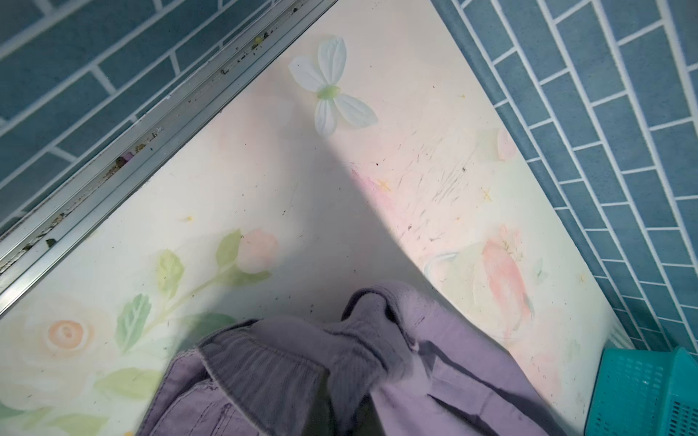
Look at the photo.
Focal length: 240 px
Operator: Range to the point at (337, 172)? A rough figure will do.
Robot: 12 in
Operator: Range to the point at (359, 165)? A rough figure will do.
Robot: 12 in
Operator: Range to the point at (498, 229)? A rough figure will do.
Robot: 16 in
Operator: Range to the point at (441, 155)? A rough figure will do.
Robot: 14 in
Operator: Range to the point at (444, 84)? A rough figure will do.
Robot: 15 in
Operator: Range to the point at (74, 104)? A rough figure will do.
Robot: 8 in
